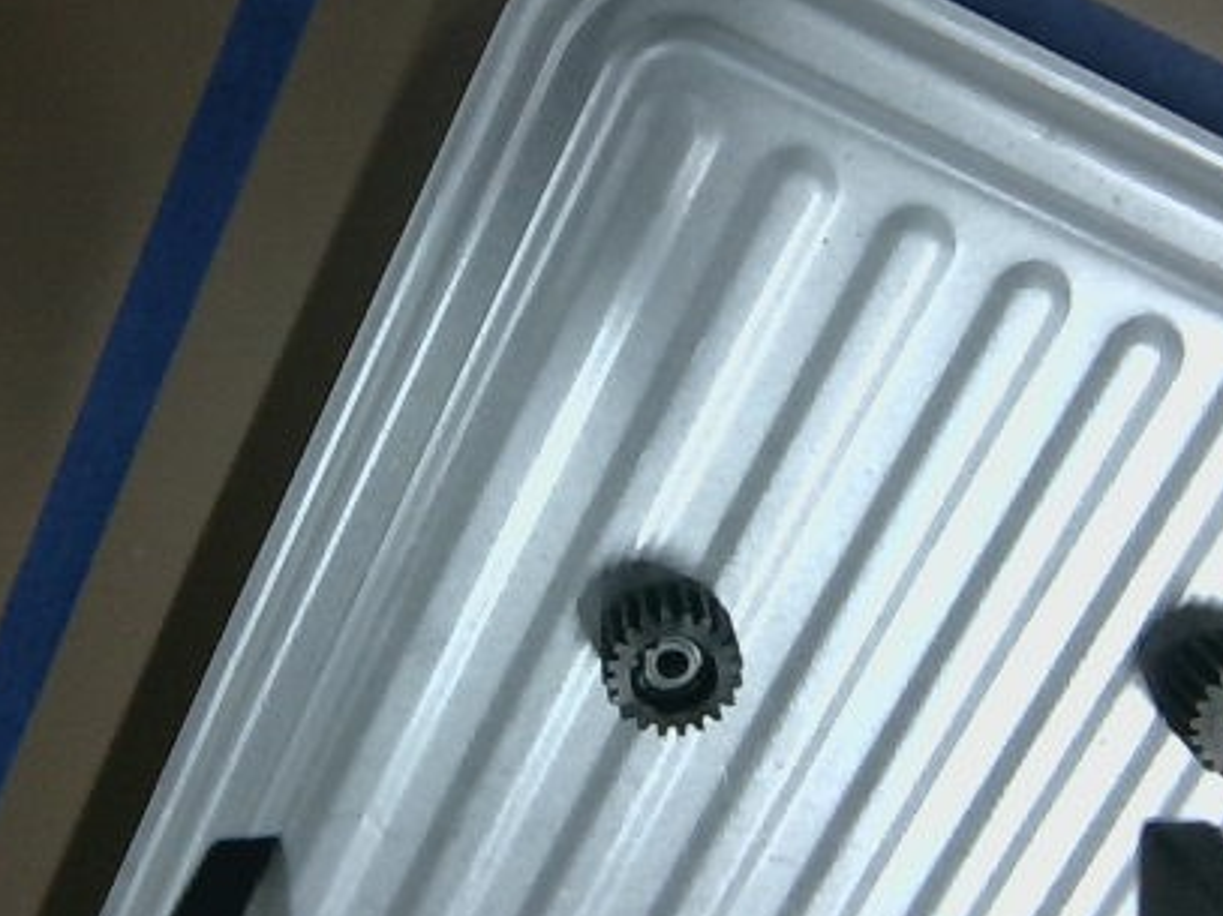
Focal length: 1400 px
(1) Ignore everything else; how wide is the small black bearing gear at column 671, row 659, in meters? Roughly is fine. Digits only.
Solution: 0.02
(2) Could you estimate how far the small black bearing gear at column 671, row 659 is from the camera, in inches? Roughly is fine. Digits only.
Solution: 9
